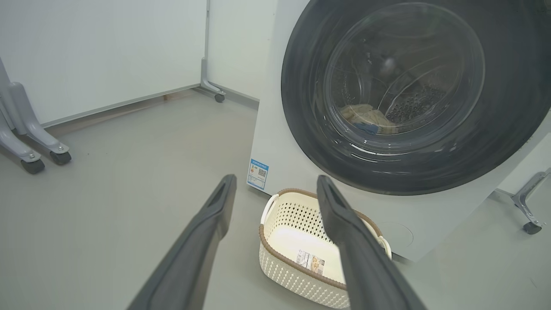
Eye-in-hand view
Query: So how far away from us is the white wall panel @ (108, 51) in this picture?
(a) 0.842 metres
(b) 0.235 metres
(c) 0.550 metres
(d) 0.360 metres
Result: a
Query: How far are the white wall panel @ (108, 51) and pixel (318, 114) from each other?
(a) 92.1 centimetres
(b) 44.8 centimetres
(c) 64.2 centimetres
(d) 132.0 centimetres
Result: a
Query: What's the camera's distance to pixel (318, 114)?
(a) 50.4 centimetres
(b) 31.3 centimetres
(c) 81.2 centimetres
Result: a
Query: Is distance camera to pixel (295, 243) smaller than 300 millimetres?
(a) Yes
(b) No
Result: b
